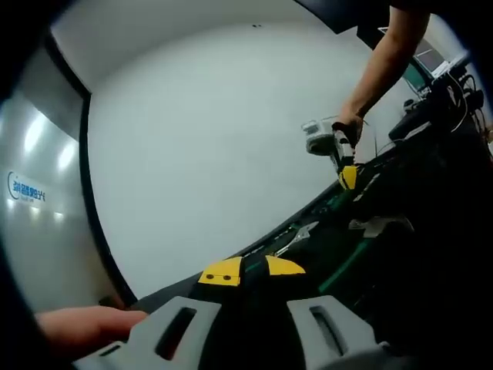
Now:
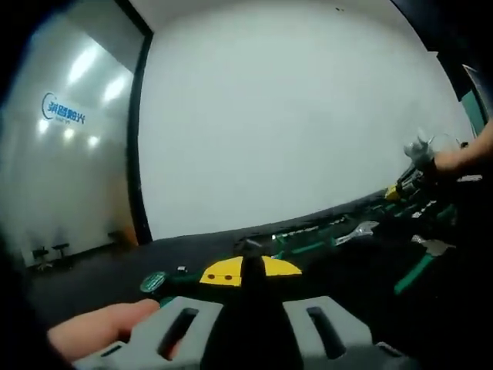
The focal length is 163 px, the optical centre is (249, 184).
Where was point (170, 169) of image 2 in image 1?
[131, 230]
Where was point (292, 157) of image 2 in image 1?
[234, 187]
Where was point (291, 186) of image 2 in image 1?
[242, 213]
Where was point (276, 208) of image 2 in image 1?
[235, 238]
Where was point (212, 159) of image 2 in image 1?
[163, 211]
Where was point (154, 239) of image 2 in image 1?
[138, 298]
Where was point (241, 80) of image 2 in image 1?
[171, 128]
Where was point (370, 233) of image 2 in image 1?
[307, 236]
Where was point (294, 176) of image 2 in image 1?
[242, 203]
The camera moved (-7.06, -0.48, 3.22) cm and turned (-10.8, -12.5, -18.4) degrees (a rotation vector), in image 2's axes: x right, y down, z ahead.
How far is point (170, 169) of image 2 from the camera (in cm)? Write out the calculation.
In image 1: (131, 230)
Lens distortion: too large to triangulate
Estimated depth ≈ 66.5 cm
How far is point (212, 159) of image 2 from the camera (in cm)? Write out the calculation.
In image 1: (163, 211)
Lens distortion: too large to triangulate
Estimated depth ≈ 65.6 cm
